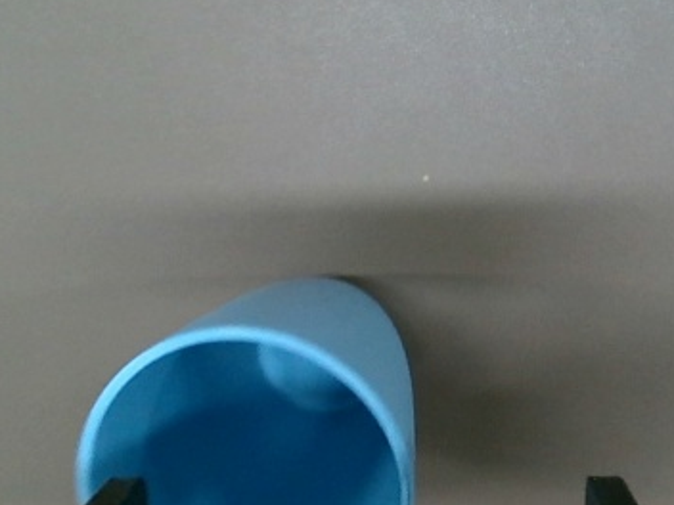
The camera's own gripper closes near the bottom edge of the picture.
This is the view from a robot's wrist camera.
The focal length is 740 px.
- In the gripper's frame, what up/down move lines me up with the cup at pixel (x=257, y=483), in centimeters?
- Down by 2.9 cm
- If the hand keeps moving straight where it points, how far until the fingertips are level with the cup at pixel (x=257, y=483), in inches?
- 2.6 in
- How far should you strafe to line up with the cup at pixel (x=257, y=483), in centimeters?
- Left by 4.0 cm
